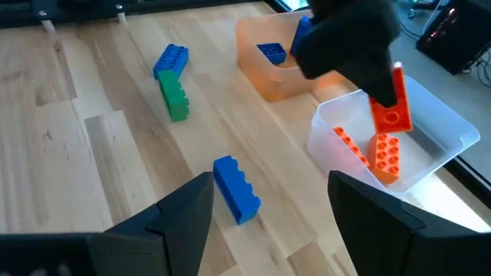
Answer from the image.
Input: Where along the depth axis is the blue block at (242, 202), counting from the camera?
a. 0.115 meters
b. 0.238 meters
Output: b
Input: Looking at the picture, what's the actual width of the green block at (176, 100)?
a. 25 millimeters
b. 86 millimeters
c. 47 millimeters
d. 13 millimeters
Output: a
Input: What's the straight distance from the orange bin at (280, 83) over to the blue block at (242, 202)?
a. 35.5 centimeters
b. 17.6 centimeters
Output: b
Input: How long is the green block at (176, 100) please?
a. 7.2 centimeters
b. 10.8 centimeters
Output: a
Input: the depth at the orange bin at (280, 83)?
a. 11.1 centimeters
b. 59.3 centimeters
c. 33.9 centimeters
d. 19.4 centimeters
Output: c
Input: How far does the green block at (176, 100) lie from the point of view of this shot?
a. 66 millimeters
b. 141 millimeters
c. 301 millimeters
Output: c
